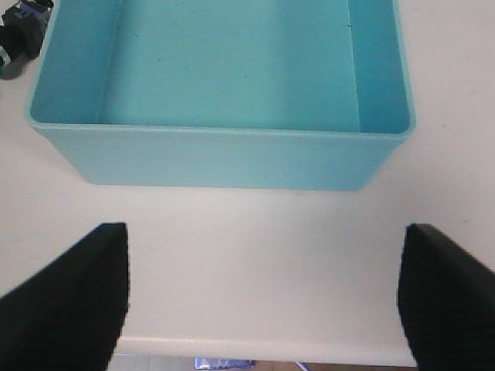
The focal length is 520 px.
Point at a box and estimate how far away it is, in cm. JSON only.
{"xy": [222, 47], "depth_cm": 46.5}
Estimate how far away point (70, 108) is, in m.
0.373
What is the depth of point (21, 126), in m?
0.423
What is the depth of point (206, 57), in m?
0.459
